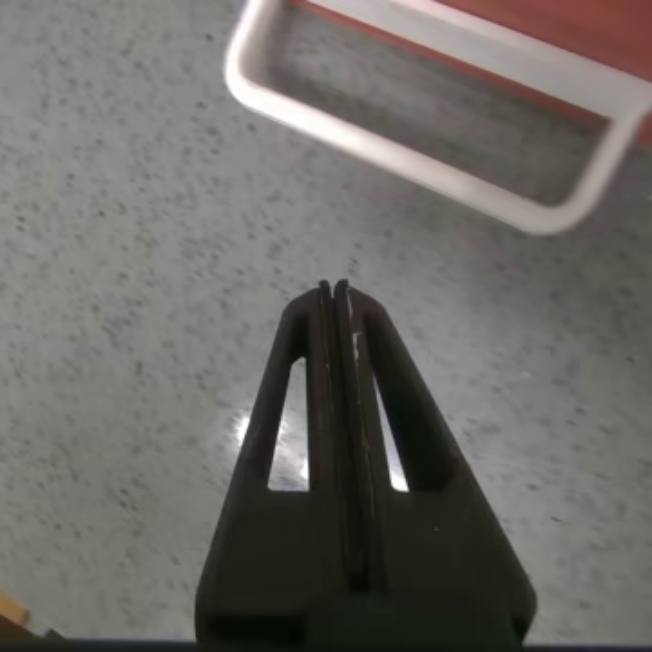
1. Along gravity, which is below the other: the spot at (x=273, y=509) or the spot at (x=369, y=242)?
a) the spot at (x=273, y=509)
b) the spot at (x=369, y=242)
b)
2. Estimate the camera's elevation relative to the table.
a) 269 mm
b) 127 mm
a)
